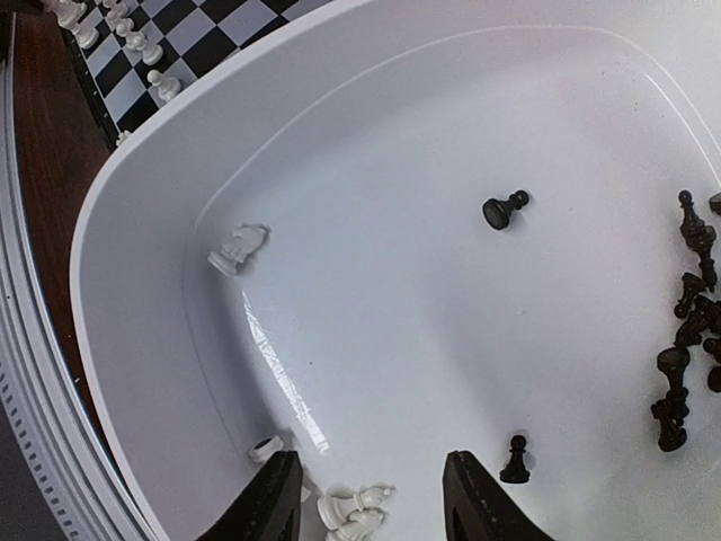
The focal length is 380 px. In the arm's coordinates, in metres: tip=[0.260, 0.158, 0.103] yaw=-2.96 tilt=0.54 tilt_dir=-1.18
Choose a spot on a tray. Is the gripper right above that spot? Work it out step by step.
Tray: at (124, 225)
Spot straight below the gripper: (395, 398)
Error right in the image ≈ -0.116 m
Error up in the image ≈ 0.082 m
Image right, in the arm's axes = (cos(yaw), sin(yaw)) = (cos(-2.96), sin(-2.96)) = (-0.984, -0.181)
Image up, in the arm's axes = (-sin(yaw), cos(yaw)) = (0.181, -0.984)
Move = error right × image right + error up × image up = -0.116 × (-0.984, -0.181) + 0.082 × (0.181, -0.984) = (0.129, -0.060) m
Goal = tip + move = (0.260, 0.158) + (0.129, -0.060) = (0.389, 0.098) m
Length of the move = √(0.129² + (-0.060)²) = 0.142 m
Lined up (within 0.02 m)? 0.142 ≥ 0.02, so no
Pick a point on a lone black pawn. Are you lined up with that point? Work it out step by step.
Lone black pawn: at (505, 210)
Spot straight below the gripper: (395, 398)
Error right in the image ≈ 0.055 m
Error up in the image ≈ 0.090 m
Image right, in the arm's axes = (cos(yaw), sin(yaw)) = (cos(-2.96), sin(-2.96)) = (-0.984, -0.181)
Image up, in the arm's axes = (-sin(yaw), cos(yaw)) = (0.181, -0.984)
Move = error right × image right + error up × image up = 0.055 × (-0.984, -0.181) + 0.090 × (0.181, -0.984) = (-0.038, -0.099) m
Goal = tip + move = (0.260, 0.158) + (-0.038, -0.099) = (0.222, 0.059) m
Length of the move = √((-0.038)² + (-0.099)²) = 0.106 m
Lined up (within 0.02 m)? 0.106 ≥ 0.02, so no
